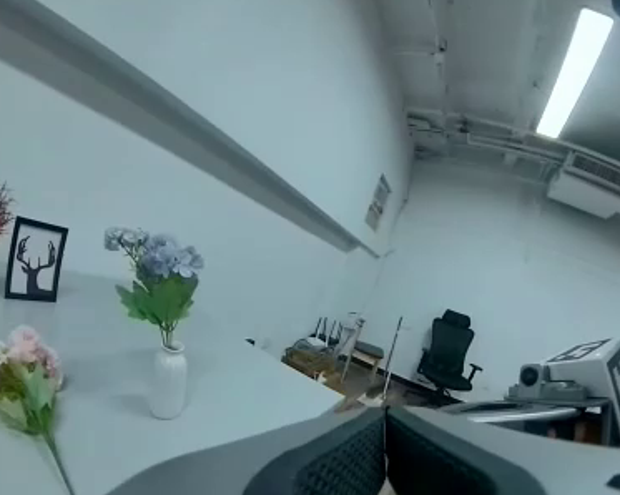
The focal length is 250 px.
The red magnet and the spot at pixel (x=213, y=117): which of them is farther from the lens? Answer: I don't see any red magnet in this image.
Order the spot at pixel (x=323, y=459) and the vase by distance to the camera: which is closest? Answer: The spot at pixel (x=323, y=459)
